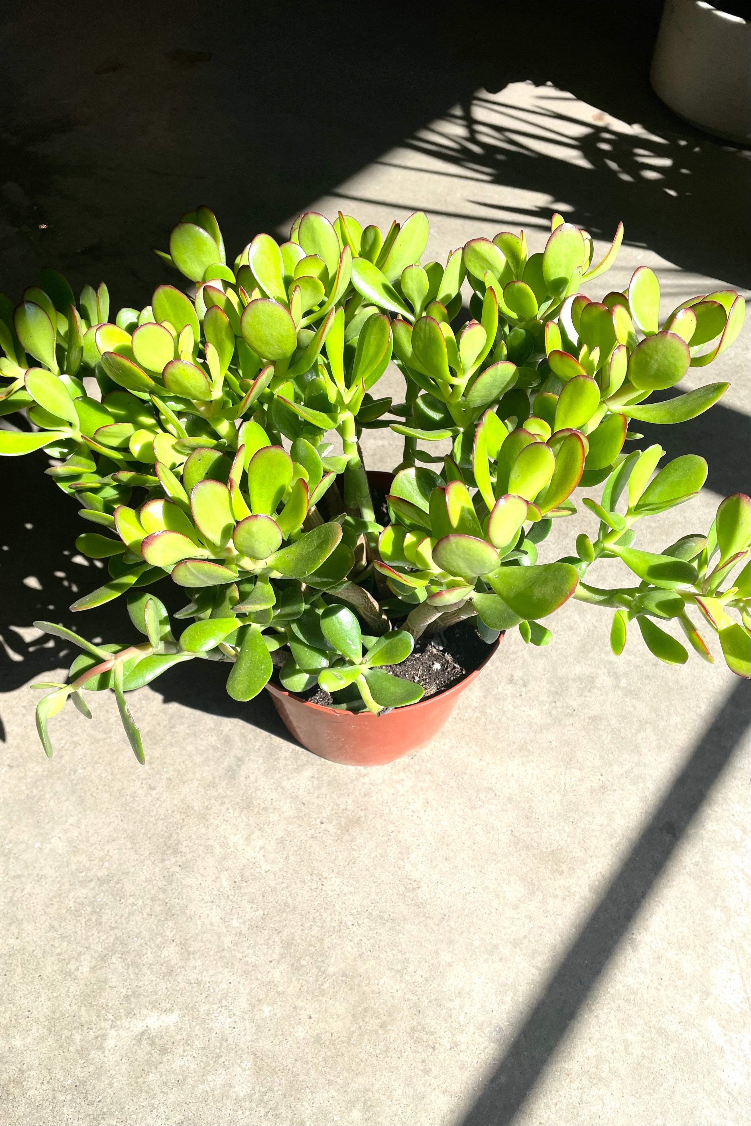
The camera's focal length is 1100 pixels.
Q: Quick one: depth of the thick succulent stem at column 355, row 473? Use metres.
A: About 0.800 metres
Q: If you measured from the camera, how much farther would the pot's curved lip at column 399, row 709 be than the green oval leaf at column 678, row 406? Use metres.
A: About 0.215 metres
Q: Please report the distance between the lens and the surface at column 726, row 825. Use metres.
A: About 1.035 metres
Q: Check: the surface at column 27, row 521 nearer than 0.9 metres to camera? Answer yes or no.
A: No
